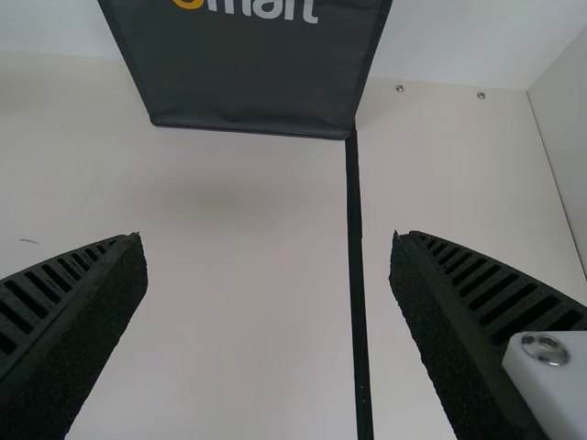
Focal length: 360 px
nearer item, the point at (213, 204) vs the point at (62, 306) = point at (62, 306)
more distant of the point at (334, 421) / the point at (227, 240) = point at (227, 240)
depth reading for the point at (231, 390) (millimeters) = 387
